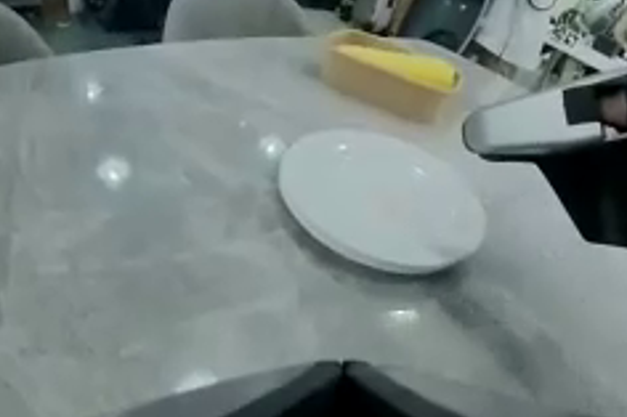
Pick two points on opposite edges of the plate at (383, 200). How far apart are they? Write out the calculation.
Real size ≈ 16.4 cm
Opposite edges: (281, 163), (483, 244)
Apparent size = sqrt((483 - 281)^2 + (244 - 163)^2) = 218 px
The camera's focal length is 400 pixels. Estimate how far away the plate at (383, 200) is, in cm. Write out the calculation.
Distance from the camera = focal length * real size / apparent size = 400 * 16.4 / 218 = 30.1 cm
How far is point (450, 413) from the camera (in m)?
0.074
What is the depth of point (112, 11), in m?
2.204
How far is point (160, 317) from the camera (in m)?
0.186
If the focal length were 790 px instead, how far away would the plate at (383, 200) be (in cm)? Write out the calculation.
Distance from the camera = focal length * real size / apparent size = 790 * 16.4 / 218 = 59.4 cm
